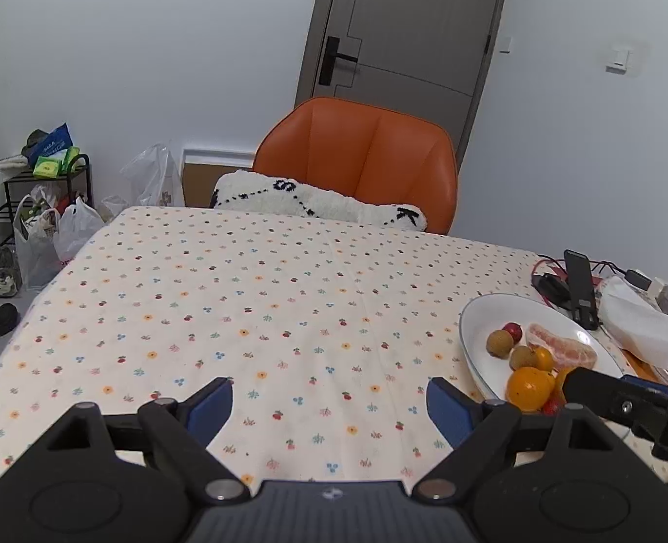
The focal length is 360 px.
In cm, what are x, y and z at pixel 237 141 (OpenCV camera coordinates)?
(-44.8, -61.6, 159.1)

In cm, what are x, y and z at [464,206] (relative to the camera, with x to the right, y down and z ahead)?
(65.6, -33.6, 173.6)

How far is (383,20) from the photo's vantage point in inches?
53.60

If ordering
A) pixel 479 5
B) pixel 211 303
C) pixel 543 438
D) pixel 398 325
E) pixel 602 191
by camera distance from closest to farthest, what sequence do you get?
pixel 543 438 → pixel 211 303 → pixel 398 325 → pixel 602 191 → pixel 479 5

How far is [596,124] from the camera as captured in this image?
909 mm

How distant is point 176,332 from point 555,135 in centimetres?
139.8

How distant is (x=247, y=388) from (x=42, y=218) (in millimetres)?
1499

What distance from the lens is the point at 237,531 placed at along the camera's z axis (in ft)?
0.147

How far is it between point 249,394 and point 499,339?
0.234 meters

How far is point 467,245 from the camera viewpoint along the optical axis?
1.895 feet

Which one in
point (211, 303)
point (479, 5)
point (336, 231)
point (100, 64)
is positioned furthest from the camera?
point (479, 5)

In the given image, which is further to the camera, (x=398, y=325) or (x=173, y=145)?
(x=173, y=145)

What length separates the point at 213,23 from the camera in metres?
1.274

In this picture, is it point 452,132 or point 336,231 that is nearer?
point 336,231

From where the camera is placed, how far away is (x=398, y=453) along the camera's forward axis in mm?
224

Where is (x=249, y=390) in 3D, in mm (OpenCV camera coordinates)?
(-61, 86, 249)

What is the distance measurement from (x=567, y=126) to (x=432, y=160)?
745 millimetres

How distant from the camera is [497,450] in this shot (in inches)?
2.75

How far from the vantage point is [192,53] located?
1.331 metres

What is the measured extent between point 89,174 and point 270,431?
1.845m

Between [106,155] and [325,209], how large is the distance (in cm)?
138.8

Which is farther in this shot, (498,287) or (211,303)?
(498,287)

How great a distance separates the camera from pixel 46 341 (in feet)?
0.761
